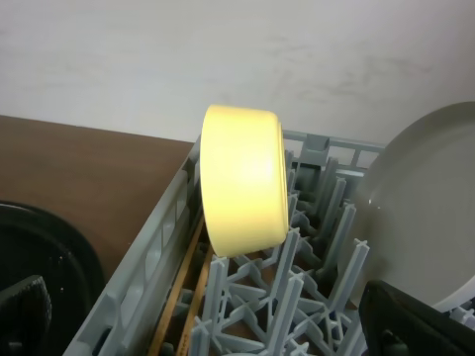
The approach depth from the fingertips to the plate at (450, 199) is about 0.15 meters.
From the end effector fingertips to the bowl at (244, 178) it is 0.13 meters.
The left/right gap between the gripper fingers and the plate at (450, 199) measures 0.20 meters to the right.
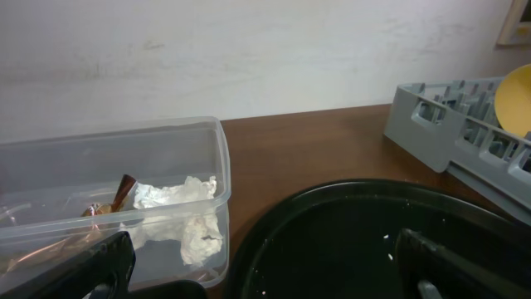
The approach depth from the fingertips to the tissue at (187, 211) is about 0.10 meters.
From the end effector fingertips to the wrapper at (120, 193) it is 0.30 meters.
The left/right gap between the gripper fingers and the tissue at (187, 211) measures 0.06 meters to the left.
